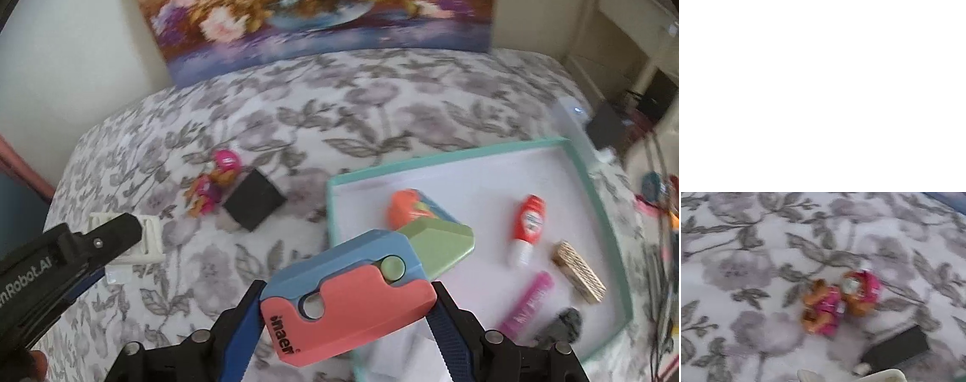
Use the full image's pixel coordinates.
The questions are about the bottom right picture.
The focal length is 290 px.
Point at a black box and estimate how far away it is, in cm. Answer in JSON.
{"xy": [896, 350], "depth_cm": 24.2}
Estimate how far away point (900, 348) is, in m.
0.24
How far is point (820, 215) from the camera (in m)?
0.34
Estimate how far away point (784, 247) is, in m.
0.30
